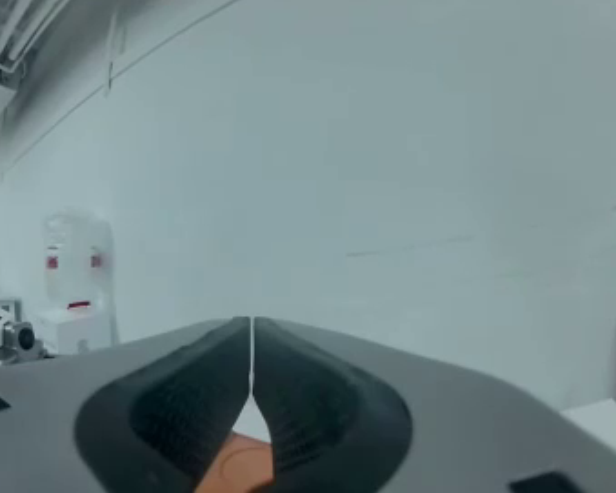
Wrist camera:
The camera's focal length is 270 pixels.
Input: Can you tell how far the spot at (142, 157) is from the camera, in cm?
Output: about 103.9 centimeters
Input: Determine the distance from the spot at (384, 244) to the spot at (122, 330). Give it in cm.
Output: about 118.3 centimeters
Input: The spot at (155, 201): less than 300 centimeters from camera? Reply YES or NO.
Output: YES
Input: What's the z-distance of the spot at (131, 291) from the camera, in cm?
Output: about 108.6 centimeters
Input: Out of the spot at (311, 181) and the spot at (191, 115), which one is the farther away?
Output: the spot at (191, 115)
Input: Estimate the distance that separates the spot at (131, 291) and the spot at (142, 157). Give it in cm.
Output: about 61.2 centimeters
